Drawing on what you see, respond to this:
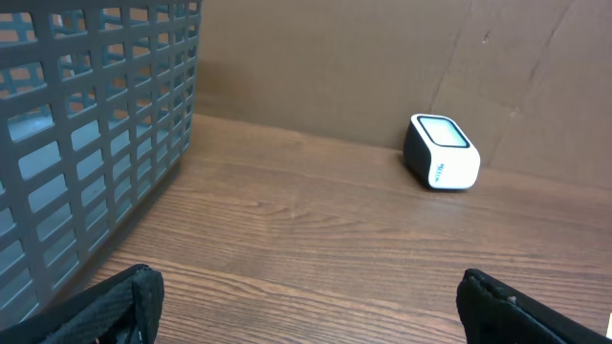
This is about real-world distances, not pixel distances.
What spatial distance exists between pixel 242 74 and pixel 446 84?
1.242 feet

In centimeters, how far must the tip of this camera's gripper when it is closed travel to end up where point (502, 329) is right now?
5.3

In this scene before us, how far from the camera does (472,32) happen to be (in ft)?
1.665

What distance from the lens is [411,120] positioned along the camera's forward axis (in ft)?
1.755

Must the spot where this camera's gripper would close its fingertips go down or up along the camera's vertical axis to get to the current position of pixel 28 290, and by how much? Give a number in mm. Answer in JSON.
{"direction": "down", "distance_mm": 37}

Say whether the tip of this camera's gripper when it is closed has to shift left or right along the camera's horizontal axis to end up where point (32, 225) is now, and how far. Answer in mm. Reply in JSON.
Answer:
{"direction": "left", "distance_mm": 158}

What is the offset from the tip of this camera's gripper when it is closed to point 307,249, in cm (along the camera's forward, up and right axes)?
(24.8, -5.1, 0.0)

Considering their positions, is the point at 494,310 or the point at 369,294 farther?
the point at 369,294

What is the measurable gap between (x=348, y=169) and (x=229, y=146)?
0.205 meters

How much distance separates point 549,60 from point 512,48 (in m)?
0.066

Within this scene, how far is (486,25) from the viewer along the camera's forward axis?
0.500 m

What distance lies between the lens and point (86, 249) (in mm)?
239

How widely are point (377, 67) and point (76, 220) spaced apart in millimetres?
499

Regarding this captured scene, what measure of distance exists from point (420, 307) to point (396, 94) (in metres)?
0.394

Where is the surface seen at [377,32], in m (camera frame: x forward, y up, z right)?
(0.530, 0.241, 0.119)

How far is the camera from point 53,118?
0.175m

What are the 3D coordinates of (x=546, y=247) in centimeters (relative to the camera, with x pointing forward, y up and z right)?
(41.0, -9.9, 31.9)

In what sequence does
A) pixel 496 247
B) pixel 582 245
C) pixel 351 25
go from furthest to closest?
pixel 351 25 → pixel 582 245 → pixel 496 247

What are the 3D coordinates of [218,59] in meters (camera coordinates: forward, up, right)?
(0.594, 0.218, -0.172)

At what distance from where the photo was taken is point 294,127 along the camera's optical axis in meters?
0.635

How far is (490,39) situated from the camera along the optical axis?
0.509 metres

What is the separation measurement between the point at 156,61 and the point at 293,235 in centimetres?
22.5

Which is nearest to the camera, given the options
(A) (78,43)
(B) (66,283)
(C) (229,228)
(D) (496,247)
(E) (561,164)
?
(A) (78,43)

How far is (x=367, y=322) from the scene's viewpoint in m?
0.276

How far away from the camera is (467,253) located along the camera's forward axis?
0.376 m

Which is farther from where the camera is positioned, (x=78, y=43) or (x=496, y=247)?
(x=496, y=247)

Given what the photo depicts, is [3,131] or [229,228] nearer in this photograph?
[3,131]
